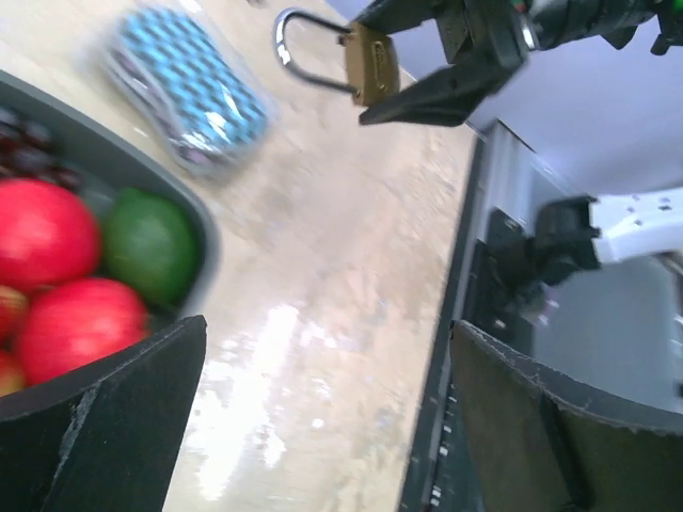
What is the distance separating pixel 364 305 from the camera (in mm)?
453

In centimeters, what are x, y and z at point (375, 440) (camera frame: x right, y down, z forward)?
(2.6, 17.8, 40.8)

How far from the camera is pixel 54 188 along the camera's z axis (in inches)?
10.66

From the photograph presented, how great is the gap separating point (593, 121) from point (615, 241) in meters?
0.34

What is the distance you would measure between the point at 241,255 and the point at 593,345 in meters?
0.56

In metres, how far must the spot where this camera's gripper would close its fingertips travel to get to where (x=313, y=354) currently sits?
0.27

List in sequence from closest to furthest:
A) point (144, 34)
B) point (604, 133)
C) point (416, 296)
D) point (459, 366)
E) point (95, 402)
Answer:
1. point (95, 402)
2. point (459, 366)
3. point (144, 34)
4. point (416, 296)
5. point (604, 133)

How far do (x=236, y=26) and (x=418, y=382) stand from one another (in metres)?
0.46

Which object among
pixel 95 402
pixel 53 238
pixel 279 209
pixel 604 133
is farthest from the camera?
pixel 604 133

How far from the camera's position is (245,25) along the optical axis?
49.4 centimetres

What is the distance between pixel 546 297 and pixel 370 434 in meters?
0.36

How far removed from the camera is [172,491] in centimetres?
30.6

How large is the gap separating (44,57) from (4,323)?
26.4cm

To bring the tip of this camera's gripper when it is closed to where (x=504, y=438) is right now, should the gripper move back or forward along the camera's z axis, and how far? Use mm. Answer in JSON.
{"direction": "back", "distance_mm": 52}

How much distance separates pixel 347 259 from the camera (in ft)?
1.51

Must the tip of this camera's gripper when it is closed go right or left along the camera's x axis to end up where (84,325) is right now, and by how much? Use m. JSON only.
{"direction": "left", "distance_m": 0.149}

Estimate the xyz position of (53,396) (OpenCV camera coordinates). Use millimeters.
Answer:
(-56, 26, 78)

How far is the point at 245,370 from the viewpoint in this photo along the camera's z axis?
364mm

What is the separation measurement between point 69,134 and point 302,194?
0.719 feet

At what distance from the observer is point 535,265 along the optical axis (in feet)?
1.70

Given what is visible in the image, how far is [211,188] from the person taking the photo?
403mm

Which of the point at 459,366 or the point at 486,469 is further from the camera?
the point at 459,366

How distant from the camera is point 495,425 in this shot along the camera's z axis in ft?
0.33

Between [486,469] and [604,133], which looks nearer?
[486,469]

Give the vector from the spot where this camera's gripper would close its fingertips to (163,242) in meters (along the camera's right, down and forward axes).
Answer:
(-0.125, -0.037, 0.152)

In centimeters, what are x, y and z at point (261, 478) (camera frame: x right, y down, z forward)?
(-7.1, 18.1, 34.2)

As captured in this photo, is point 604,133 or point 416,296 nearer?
point 416,296
